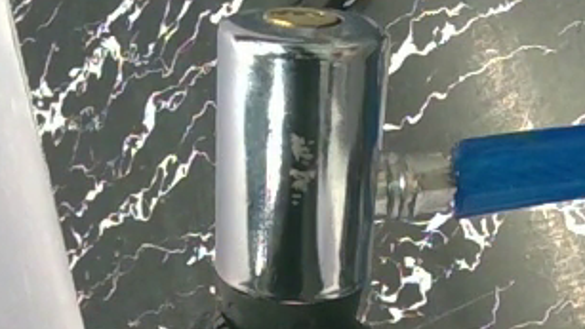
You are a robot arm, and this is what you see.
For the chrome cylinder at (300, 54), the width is 1 inch.
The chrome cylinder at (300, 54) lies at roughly 4 inches from the camera.
